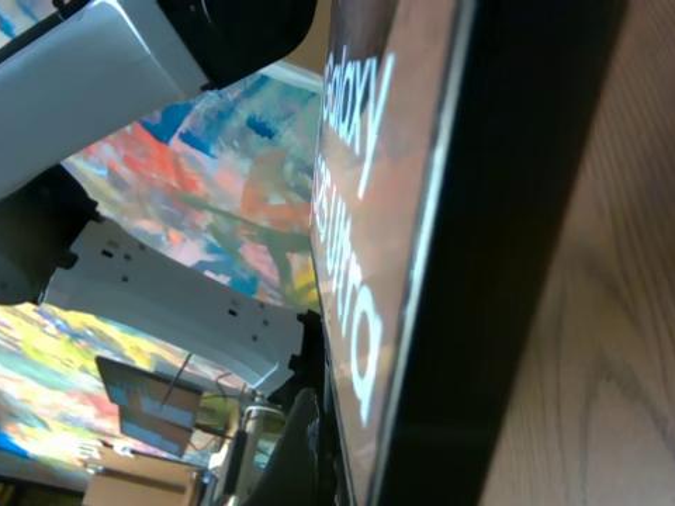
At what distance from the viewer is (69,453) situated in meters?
3.427

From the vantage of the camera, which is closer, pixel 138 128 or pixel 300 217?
pixel 138 128

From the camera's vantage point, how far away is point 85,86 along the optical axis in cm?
21.3

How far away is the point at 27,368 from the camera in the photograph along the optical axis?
2.202 meters

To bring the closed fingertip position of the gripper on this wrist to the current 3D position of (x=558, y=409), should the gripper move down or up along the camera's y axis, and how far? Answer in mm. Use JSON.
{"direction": "down", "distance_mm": 72}

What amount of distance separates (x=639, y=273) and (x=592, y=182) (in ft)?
0.304

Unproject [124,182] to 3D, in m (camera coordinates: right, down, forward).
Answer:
(-0.508, -0.169, 1.071)

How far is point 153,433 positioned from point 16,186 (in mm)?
2141

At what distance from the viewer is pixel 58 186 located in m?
0.300

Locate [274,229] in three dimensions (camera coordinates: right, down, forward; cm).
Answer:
(-15.8, -5.9, 114.7)

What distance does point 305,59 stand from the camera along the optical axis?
784 millimetres

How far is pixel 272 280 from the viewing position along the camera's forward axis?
1.316 meters

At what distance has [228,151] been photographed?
965 mm

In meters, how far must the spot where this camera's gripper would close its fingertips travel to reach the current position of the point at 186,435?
2.173

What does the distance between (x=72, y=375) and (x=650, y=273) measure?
98.00 inches

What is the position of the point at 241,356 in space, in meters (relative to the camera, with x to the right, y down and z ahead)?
(-0.075, 0.080, 0.354)

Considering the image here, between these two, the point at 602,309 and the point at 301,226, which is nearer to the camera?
the point at 602,309

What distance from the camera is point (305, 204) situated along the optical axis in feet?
3.486

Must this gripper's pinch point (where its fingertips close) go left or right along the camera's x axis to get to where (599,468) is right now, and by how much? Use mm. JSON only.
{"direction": "right", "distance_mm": 155}

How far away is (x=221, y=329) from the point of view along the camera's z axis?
345mm

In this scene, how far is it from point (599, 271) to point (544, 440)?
0.399 feet

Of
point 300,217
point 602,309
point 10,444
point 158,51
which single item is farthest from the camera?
point 10,444

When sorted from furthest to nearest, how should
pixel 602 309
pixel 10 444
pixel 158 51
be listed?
pixel 10 444 → pixel 602 309 → pixel 158 51

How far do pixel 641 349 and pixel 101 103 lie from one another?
0.322 meters

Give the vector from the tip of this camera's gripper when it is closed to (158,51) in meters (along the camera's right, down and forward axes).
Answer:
(-0.077, -0.123, 0.103)

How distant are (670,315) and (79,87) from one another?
33.1 centimetres

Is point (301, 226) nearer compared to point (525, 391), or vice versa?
point (525, 391)
